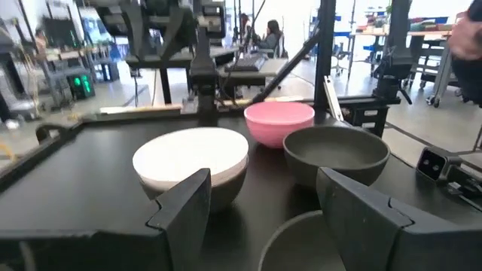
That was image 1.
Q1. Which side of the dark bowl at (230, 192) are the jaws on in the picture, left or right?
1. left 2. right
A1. 2

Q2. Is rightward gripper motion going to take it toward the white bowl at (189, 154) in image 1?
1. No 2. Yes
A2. 1

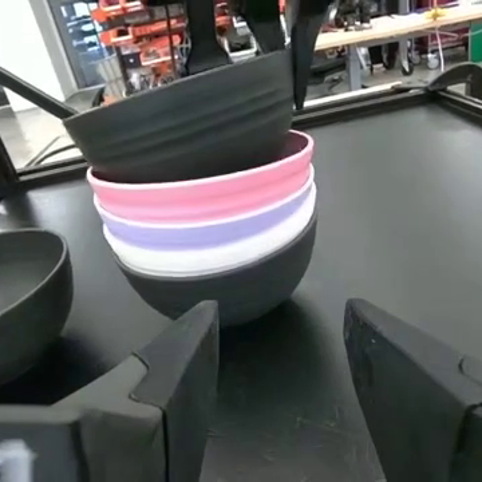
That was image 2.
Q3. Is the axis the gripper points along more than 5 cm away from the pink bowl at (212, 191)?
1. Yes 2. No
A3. 2

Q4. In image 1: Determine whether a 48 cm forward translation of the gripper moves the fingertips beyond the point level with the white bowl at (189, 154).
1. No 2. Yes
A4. 2

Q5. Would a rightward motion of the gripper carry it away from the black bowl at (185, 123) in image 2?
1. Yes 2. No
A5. 1

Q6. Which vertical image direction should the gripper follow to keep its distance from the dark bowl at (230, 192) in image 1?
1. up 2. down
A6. 1

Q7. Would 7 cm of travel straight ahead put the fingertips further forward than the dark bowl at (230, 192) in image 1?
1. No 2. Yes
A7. 1

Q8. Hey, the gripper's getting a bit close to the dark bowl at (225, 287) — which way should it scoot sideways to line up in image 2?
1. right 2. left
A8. 2

